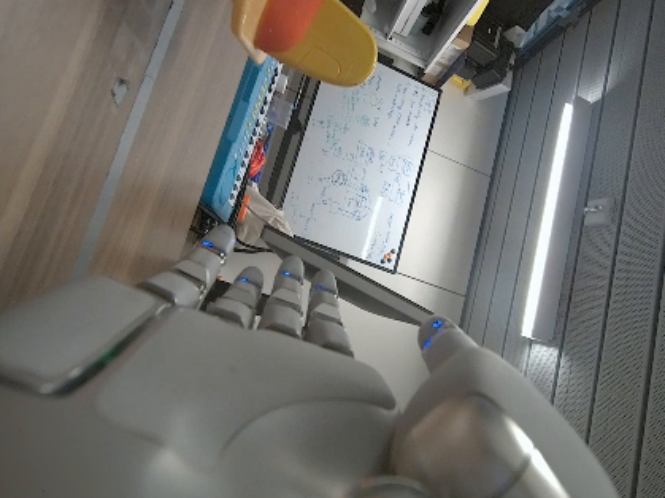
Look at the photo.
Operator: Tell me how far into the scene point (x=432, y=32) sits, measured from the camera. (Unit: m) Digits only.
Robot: 2.31
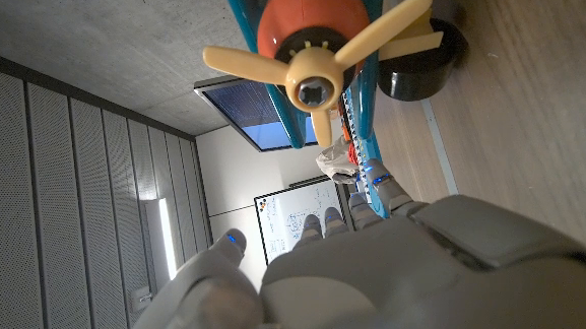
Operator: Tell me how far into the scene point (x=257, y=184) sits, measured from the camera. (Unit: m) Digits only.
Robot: 2.36
